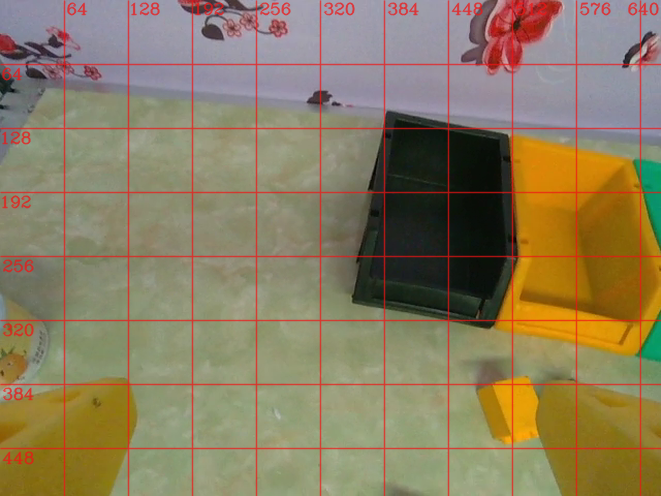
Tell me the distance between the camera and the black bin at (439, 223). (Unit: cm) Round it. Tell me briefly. 42 centimetres, roughly.
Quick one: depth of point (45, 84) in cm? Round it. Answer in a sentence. It's 50 centimetres away.
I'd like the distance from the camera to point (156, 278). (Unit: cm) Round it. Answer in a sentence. I'd estimate 36 centimetres.
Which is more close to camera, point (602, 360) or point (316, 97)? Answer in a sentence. The nearer one is point (602, 360).
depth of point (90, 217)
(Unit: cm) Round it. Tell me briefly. 39 centimetres from the camera.
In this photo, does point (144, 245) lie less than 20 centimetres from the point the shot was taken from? no
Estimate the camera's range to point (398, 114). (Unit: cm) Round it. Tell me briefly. Roughly 39 centimetres.
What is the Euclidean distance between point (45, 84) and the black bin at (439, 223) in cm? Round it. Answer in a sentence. My estimate is 51 centimetres.
